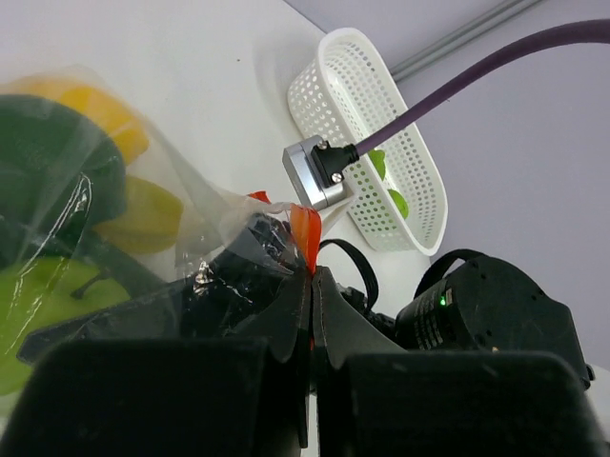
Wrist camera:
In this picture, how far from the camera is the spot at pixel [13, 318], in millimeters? 223 millimeters
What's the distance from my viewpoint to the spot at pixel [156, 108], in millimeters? 363 millimeters
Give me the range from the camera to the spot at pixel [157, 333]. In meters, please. 0.161 meters
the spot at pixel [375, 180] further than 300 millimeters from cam yes
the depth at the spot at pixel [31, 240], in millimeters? 231 millimeters
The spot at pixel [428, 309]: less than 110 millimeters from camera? no
